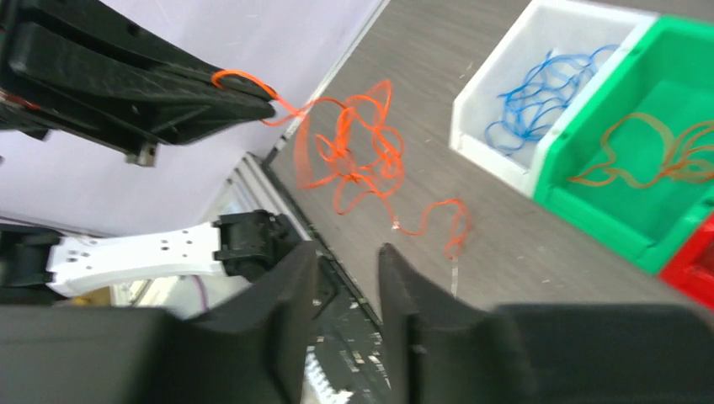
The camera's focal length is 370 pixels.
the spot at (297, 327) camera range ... 0.086 m
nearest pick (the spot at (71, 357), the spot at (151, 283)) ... the spot at (71, 357)
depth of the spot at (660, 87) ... 0.355 m
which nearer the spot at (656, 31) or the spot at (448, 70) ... the spot at (656, 31)
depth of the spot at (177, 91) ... 0.200 m
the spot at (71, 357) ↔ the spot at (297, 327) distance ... 0.058 m
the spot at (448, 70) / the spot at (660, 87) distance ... 0.251 m
